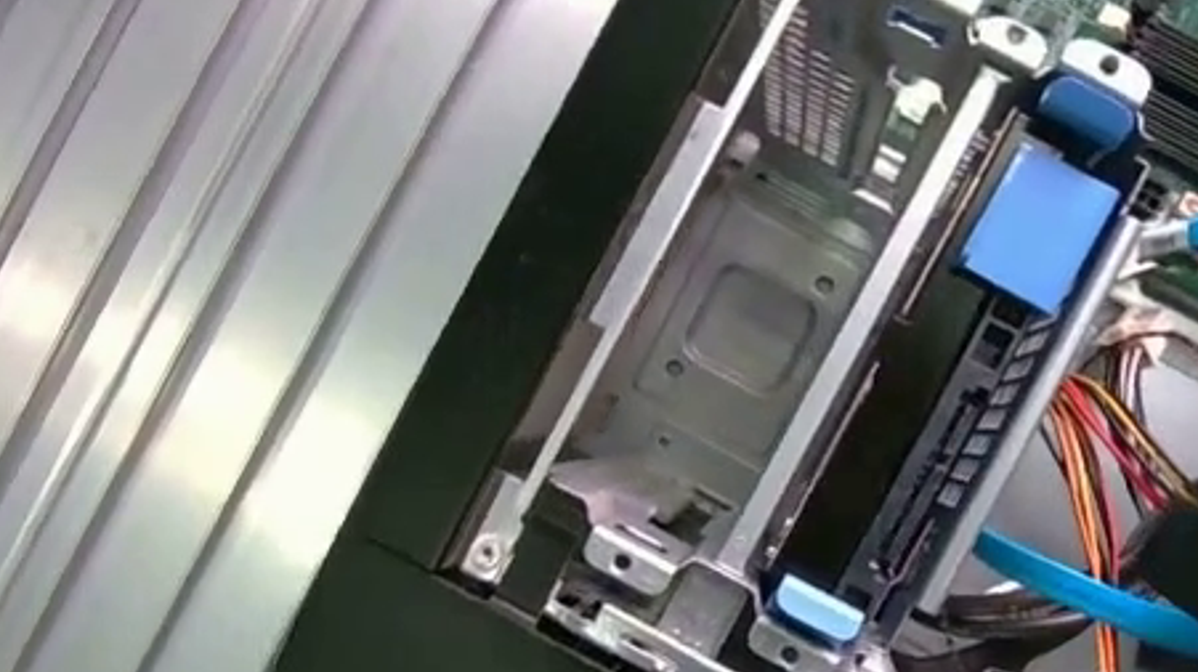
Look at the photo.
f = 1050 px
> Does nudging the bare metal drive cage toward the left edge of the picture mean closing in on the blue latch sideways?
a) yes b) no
b) no
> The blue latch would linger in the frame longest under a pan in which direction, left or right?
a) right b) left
a) right
